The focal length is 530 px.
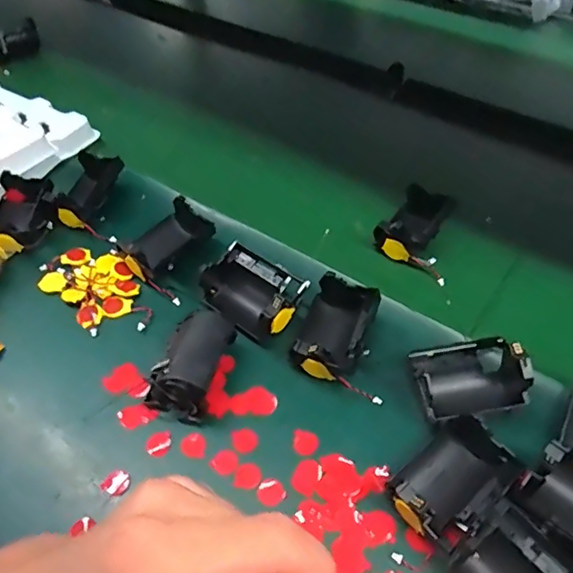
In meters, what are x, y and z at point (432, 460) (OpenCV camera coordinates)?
(0.091, 0.108, 0.332)

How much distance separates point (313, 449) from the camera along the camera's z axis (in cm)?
35.0

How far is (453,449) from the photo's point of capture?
334mm

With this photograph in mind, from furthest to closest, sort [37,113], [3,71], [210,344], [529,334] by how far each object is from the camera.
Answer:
[3,71] → [37,113] → [529,334] → [210,344]

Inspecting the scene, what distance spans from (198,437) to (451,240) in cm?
27.9

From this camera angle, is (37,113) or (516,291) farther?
(37,113)

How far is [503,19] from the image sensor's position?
794 mm

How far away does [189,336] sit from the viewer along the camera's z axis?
1.189ft

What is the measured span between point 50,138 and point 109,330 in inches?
9.50

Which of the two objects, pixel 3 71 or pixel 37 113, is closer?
pixel 37 113

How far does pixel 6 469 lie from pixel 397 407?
0.891 feet

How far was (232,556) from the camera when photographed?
6.87 inches

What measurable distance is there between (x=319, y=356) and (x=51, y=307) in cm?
22.6

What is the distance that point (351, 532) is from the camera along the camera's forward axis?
1.041 ft

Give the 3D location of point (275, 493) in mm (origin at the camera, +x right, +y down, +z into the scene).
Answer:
(-7, 129, 334)

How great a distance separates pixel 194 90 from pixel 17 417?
803mm

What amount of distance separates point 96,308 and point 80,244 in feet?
0.263

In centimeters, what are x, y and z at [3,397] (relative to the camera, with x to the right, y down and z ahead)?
(-20.8, 8.1, 39.2)

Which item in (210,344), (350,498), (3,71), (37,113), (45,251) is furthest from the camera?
(3,71)

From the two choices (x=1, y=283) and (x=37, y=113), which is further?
(x=37, y=113)

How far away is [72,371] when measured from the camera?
0.398 m

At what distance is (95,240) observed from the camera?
1.576ft

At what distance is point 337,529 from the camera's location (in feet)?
1.044
